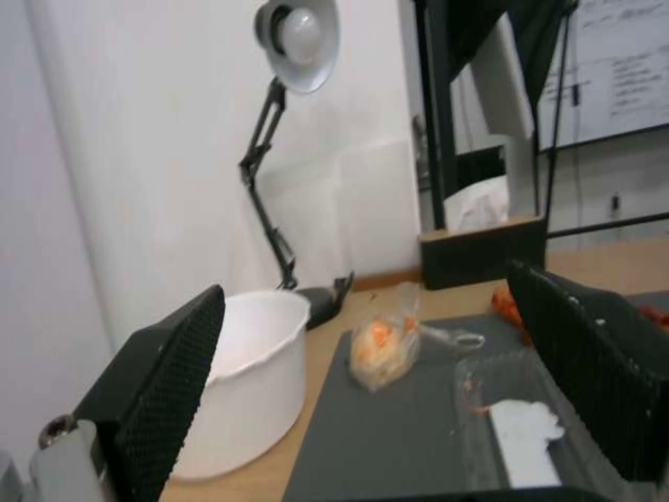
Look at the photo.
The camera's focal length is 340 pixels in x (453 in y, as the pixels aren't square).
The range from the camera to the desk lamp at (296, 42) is 480 millimetres.
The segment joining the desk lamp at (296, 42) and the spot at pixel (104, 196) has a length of 726 millimetres.
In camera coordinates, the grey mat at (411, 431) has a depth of 351 millimetres.
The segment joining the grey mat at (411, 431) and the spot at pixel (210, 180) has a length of 687 millimetres.
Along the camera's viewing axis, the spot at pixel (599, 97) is 2221 millimetres out.
